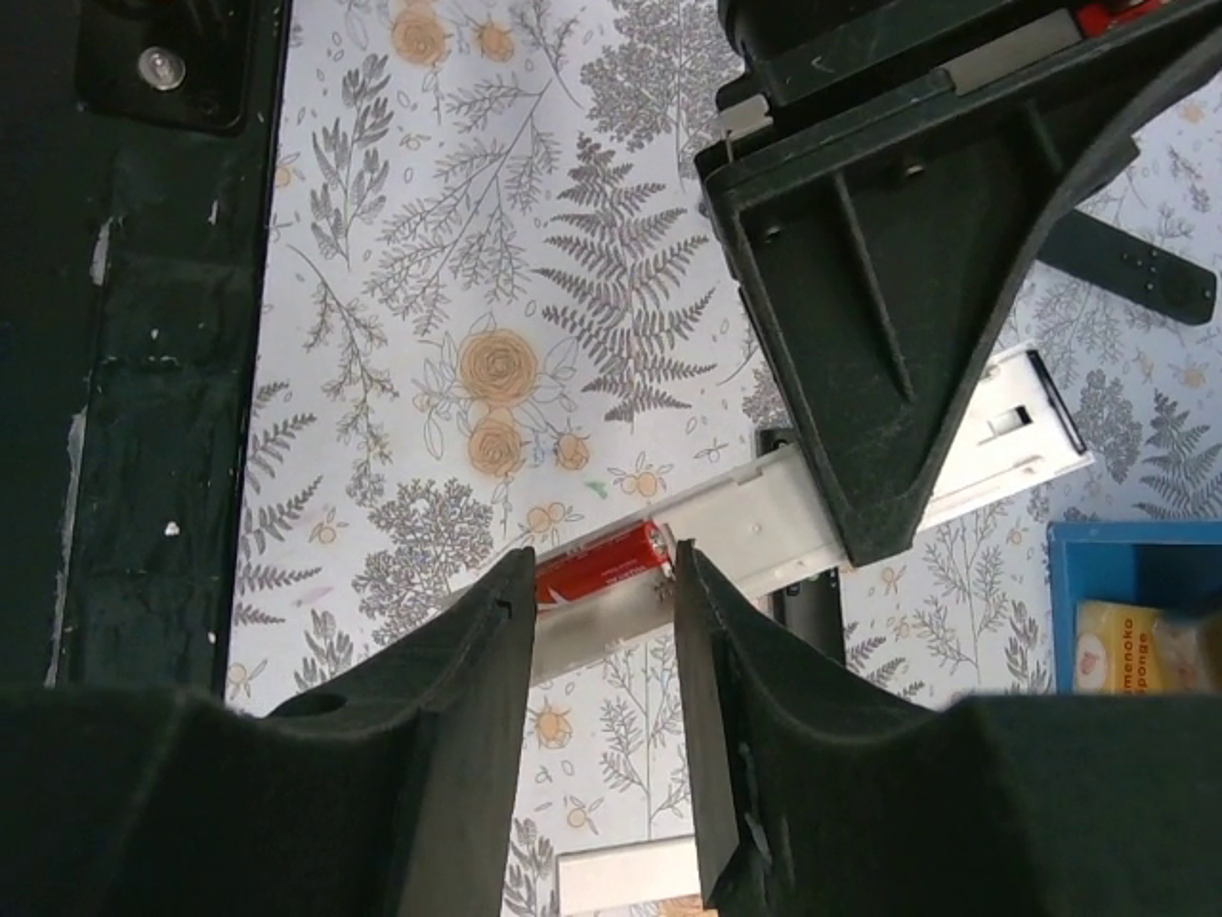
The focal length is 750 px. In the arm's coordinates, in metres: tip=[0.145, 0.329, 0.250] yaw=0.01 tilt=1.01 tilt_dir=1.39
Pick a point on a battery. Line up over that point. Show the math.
Battery: pixel (631, 553)
Going straight down, the gripper lands at: (572, 561)
Error right in the picture ≈ 0.012 m
Error up in the picture ≈ 0.002 m
Picture right, in the arm's axes = (cos(yaw), sin(yaw)) = (cos(0.01), sin(0.01)) = (1.000, 0.010)
Picture up, in the arm's axes = (-sin(yaw), cos(yaw)) = (-0.010, 1.000)
Move = error right · picture right + error up · picture up = 0.012 · (1.000, 0.010) + 0.002 · (-0.010, 1.000) = (0.012, 0.002) m
Goal = tip + move = (0.145, 0.329) + (0.012, 0.002) = (0.157, 0.331) m
Distance to move = √(0.012² + 0.002²) = 0.012 m
Lined up to begin with (within 0.02 m)? 0.012 < 0.02, so yes
